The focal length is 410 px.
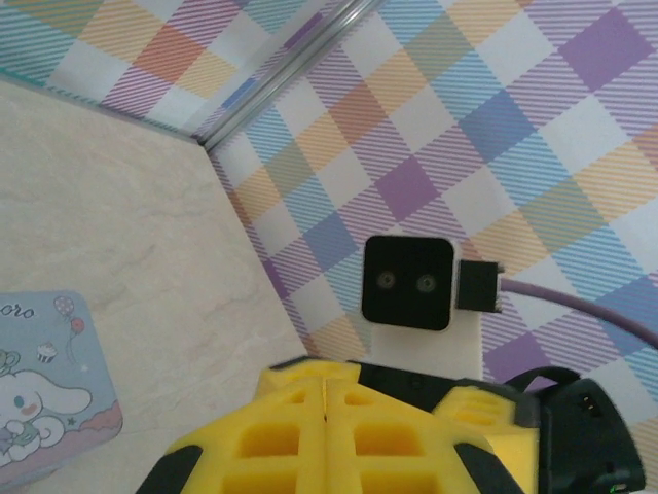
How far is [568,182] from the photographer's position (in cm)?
61.9

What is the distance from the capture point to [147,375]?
1.459ft

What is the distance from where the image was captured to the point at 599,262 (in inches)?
23.66

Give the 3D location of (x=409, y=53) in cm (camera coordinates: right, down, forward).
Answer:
(15.6, -35.2, 72.3)

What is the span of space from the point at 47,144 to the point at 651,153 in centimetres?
82.8

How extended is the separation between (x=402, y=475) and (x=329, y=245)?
729mm

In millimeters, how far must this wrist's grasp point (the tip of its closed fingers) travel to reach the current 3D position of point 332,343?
704

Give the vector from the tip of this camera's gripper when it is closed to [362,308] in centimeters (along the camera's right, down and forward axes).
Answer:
(1.7, -0.8, 9.4)

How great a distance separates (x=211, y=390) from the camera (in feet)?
1.658

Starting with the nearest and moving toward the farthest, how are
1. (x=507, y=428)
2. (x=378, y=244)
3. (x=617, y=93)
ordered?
(x=507, y=428) < (x=378, y=244) < (x=617, y=93)

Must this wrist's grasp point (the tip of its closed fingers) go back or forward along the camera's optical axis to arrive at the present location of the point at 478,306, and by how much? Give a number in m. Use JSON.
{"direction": "forward", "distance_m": 0.076}

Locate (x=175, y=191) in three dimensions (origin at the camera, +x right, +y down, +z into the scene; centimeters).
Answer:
(-24.8, -9.5, 67.7)

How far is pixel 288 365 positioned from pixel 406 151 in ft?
2.087

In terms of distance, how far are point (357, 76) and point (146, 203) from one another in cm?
44.9

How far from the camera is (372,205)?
0.750m

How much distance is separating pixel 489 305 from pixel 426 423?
0.111 metres

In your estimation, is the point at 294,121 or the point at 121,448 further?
the point at 294,121

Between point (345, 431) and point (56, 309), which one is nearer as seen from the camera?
point (345, 431)

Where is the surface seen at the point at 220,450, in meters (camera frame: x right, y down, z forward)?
(-0.016, 0.031, 0.061)

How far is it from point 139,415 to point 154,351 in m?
0.078

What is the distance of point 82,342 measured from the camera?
0.327 meters

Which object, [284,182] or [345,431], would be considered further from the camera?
[284,182]

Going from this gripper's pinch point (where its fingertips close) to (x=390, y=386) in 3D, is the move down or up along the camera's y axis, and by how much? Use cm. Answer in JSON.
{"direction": "down", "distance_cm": 2.3}

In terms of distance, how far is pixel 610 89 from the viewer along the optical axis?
597 mm

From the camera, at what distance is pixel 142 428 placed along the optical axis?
0.406 meters

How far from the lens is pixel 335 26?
0.753m

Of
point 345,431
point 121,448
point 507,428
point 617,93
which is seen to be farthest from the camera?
point 617,93
